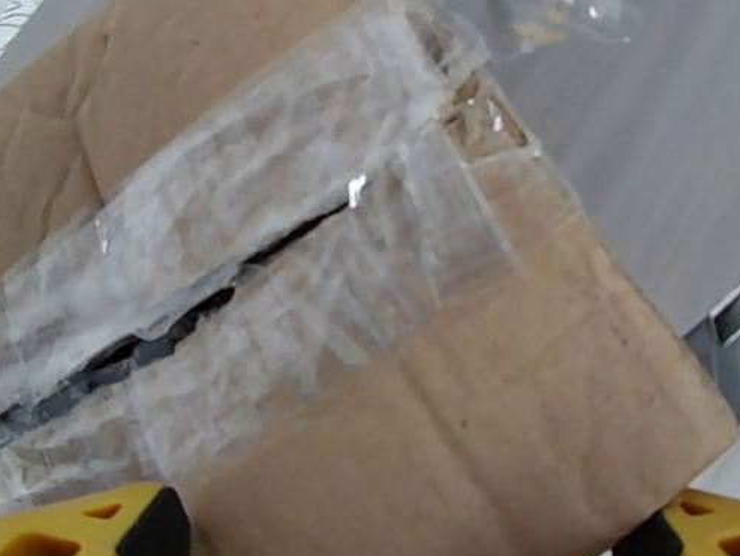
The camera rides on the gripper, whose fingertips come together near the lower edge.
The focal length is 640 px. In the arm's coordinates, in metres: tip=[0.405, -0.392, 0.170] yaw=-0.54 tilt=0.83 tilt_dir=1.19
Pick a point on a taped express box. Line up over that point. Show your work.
Taped express box: pixel (357, 279)
Where the gripper would land: (399, 528)
Gap right in the picture ≈ -0.005 m
Gap up in the picture ≈ 0.038 m
Picture right, in the arm's axes = (cos(yaw), sin(yaw)) = (cos(-0.54), sin(-0.54)) = (0.858, -0.514)
Picture up, in the arm's axes = (-sin(yaw), cos(yaw)) = (0.514, 0.858)
Move = gap right · picture right + gap up · picture up = -0.005 · (0.858, -0.514) + 0.038 · (0.514, 0.858) = (0.015, 0.035) m
Target = tip + move = (0.405, -0.392) + (0.015, 0.035) = (0.420, -0.357) m
Length of the move = √(0.015² + 0.035²) = 0.038 m
Lined up already (within 0.02 m)? 0.038 ≥ 0.02, so no
